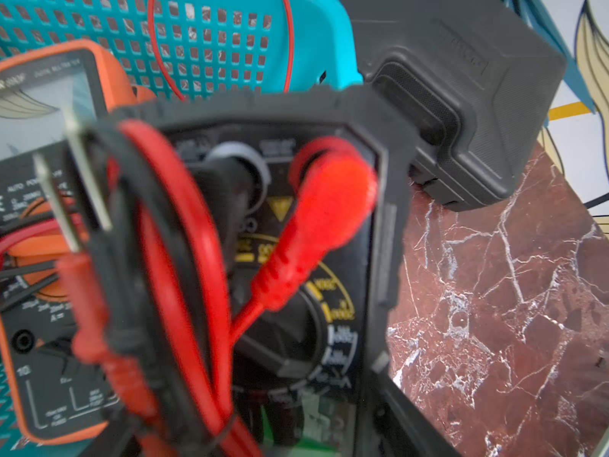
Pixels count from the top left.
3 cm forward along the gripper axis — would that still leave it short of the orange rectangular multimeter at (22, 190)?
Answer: Yes.
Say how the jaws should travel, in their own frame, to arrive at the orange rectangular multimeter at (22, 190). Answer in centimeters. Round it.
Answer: 11 left, then 5 up, then 5 forward
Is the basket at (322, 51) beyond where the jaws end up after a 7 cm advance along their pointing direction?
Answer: Yes.
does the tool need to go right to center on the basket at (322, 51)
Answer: Yes.
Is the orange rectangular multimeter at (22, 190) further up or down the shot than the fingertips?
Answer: Up.
